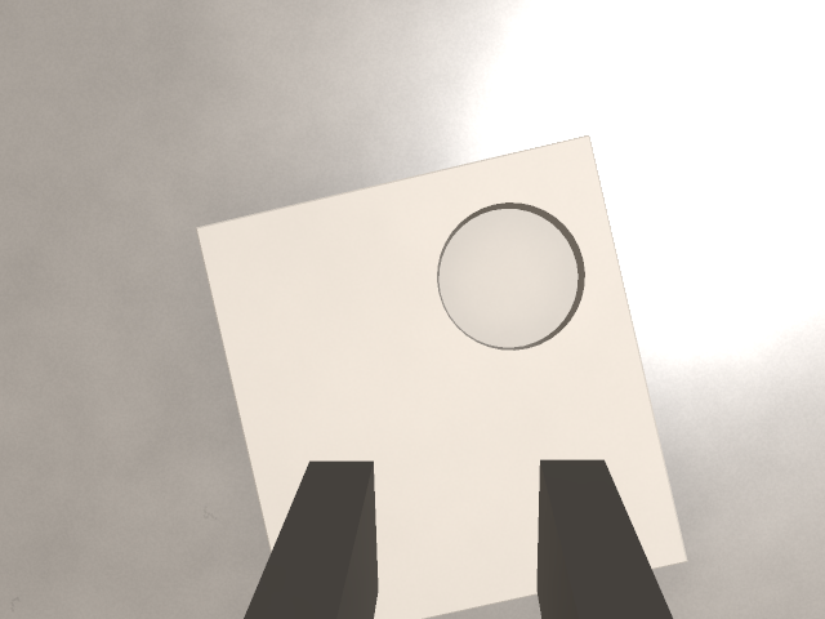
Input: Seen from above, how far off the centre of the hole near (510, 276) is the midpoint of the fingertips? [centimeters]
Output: 4.3 cm
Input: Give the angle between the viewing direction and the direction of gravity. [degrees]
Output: 5°
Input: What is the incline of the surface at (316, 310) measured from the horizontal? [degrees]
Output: 0°
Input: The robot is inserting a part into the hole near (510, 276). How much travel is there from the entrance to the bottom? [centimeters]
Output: 1.3 cm
